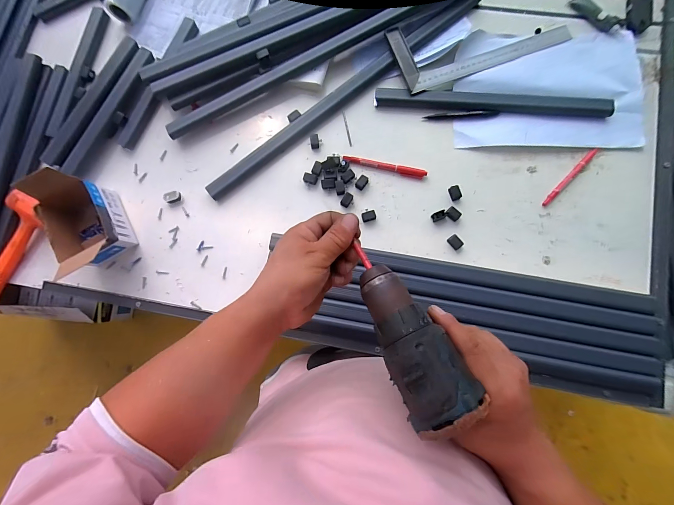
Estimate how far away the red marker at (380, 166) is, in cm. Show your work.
Edge pixels: (342, 158), (427, 175)
Physical span across the line of sight: about 14.2 cm
Span in pixels = sqrt((427 - 342)^2 + (175 - 158)^2) = 87 px
Focal length: about 310 px
Distance from the camera = focal length * physical span / span in pixels = 310 * 14.2 / 87 = 50.6 cm
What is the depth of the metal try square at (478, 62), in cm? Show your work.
Edge pixels: (387, 42), (571, 38)
Physical span across the line of sight: about 30.9 cm
Span in pixels = sqrt((571 - 387)^2 + (42 - 38)^2) = 184 px
Distance from the camera = focal length * physical span / span in pixels = 310 * 30.9 / 184 = 52.1 cm
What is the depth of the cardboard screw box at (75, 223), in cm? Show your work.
Edge pixels: (51, 167), (96, 264)
Physical span across the line of sight: about 17.0 cm
Span in pixels = sqrt((96 - 51)^2 + (264 - 167)^2) = 107 px
Distance from the camera = focal length * physical span / span in pixels = 310 * 17.0 / 107 = 49.3 cm
